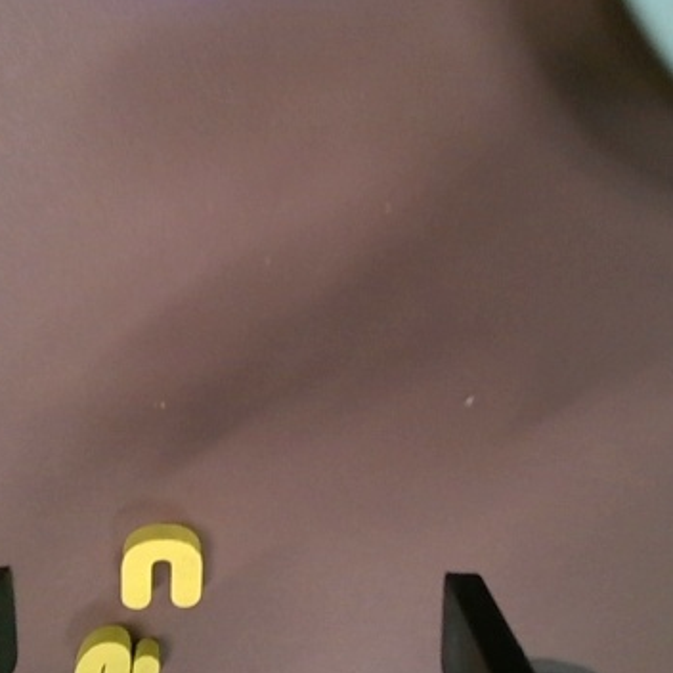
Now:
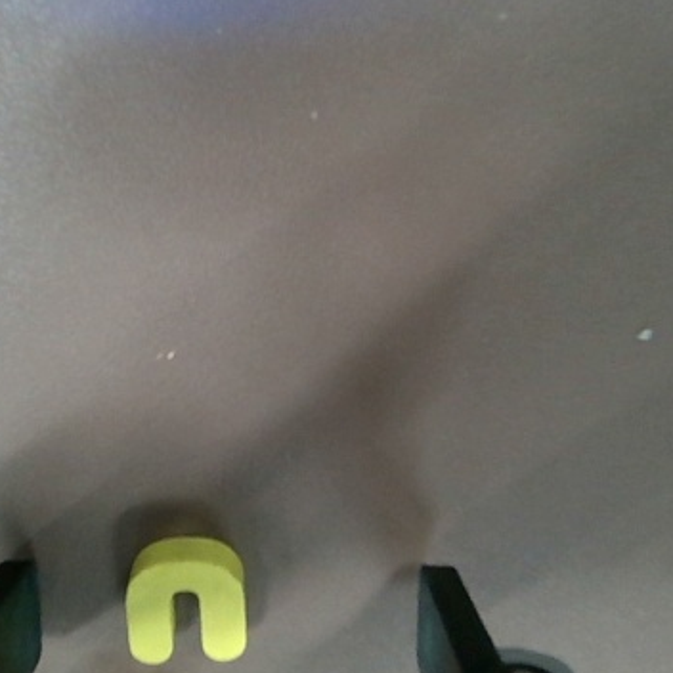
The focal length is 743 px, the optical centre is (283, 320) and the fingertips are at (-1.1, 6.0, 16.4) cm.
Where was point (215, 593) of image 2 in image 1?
[182, 562]
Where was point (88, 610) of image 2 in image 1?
[84, 574]
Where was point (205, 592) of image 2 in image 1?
[175, 561]
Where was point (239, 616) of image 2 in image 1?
[198, 577]
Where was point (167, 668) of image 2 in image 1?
[145, 612]
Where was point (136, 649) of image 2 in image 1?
[125, 599]
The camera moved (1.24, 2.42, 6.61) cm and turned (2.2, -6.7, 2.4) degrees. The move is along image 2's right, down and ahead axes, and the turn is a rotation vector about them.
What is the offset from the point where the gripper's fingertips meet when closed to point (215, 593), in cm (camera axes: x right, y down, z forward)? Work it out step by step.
In image 1: (182, 562)
Lens distortion: small
Corrected for the turn = (182, 562) rotated by (-2.2, 6.7, -2.4) degrees = (280, 594)
Disparity in x = 280 - 215 = 65 px
Pixels from centre = 280 - 283 = -3 px
Depth = (focal length * move right - pixels from centre * move ahead) / disparity = (743 * 1.24 - (-3) * 6.61) / 65 = (921.32 - (-19.83)) / 65 = 941.15 / 65 = 14.5 cm
Right of the camera = (x - centre x) * depth / focal length = (215 - 283) * 14.5 / 743 = -1.3 cm
Down from the camera = (y - centre y) * depth / focal length = (593 - 320) * 14.5 / 743 = 5.3 cm
From the fingertips = (right, down, depth) - fingertips = (-1.3, 5.3, 14.5) - (-1.1, 6.0, 16.4) = (-0.2, -0.7, -1.9) cm
Between the fingers? yes
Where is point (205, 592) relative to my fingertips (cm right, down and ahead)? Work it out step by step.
In image 1: (175, 561)
Lens distortion: small
Corrected for the turn = (175, 561) rotated by (-2.2, 6.7, -2.4) degrees = (273, 593)
Disparity in x = 273 - 205 = 68 px
Pixels from centre = 273 - 283 = -10 px
Depth = (focal length * move right - pixels from centre * move ahead) / disparity = (743 * 1.24 - (-10) * 6.61) / 68 = (921.32 - (-66.1)) / 68 = 987.42 / 68 = 14.5 cm
Right of the camera = (x - centre x) * depth / focal length = (205 - 283) * 14.5 / 743 = -1.5 cm
Down from the camera = (y - centre y) * depth / focal length = (592 - 320) * 14.5 / 743 = 5.3 cm
From the fingertips = (right, down, depth) - fingertips = (-1.5, 5.3, 14.5) - (-1.1, 6.0, 16.4) = (-0.4, -0.7, -1.9) cm
Between the fingers? yes
